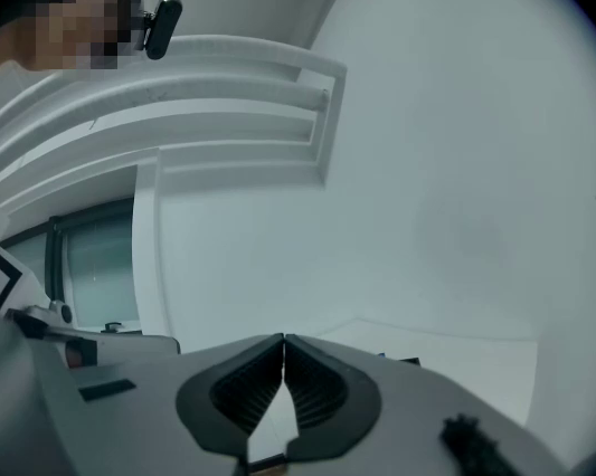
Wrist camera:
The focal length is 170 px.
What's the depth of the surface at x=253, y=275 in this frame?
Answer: Approximately 742 millimeters
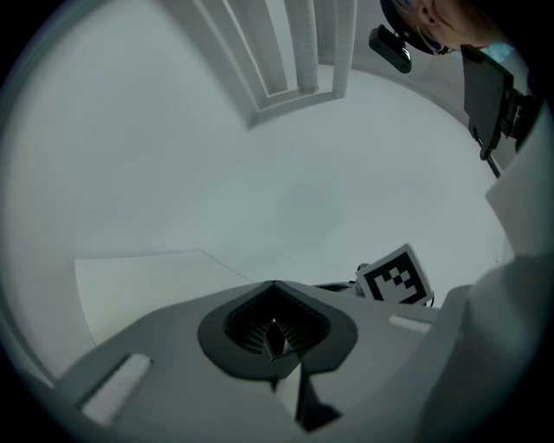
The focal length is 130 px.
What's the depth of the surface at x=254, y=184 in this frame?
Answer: Approximately 681 millimeters
